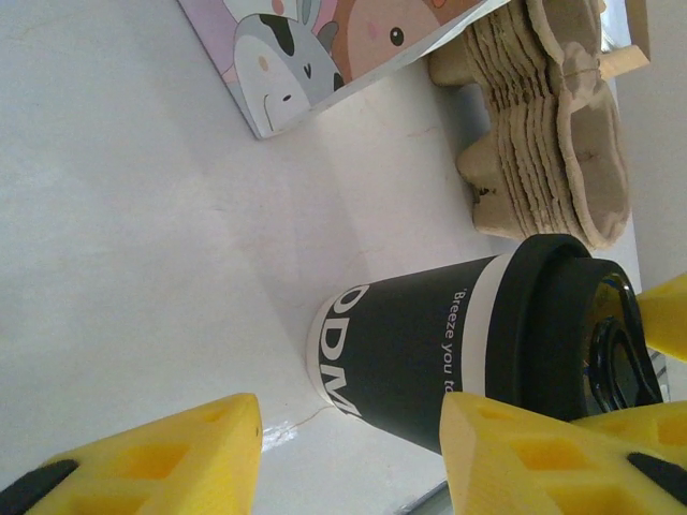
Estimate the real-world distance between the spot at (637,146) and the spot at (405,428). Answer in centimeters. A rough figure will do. 68 cm
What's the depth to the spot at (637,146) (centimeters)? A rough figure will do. 63 cm
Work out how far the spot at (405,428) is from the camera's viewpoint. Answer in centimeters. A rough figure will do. 15 cm
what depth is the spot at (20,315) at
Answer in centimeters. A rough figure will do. 13 cm
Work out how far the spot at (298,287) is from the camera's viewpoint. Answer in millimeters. 201 mm
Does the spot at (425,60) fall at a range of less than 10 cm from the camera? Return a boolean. false
